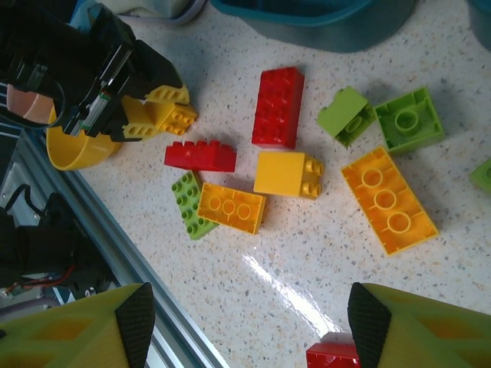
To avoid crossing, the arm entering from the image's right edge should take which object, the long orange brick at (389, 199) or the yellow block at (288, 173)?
the long orange brick
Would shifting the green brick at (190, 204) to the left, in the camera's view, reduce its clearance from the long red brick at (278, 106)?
no
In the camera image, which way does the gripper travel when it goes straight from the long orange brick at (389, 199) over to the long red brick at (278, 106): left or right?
left
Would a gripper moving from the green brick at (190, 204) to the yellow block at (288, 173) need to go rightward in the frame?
yes
